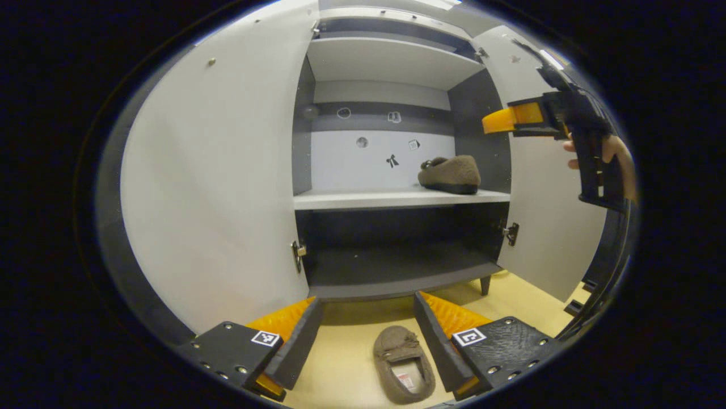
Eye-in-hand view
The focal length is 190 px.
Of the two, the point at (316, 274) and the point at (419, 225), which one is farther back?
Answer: the point at (419, 225)
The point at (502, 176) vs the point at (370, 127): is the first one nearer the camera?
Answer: yes
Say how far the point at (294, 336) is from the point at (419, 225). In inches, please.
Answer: about 23.1 inches
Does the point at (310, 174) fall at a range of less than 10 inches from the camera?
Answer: no
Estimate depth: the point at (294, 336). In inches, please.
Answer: about 3.0 inches
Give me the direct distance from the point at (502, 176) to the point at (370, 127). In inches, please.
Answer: about 17.9 inches
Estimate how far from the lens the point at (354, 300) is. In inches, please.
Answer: about 12.7 inches
